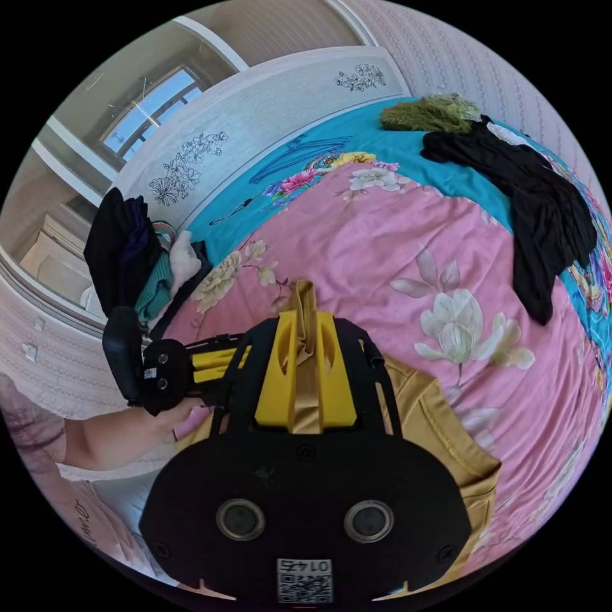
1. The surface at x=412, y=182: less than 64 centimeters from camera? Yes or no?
Yes.
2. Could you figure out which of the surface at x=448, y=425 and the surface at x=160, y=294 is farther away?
The surface at x=160, y=294.
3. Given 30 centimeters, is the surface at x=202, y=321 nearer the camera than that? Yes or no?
No.
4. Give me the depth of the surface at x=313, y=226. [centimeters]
35.2 centimeters.
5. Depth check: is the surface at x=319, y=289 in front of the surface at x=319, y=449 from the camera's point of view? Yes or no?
No.
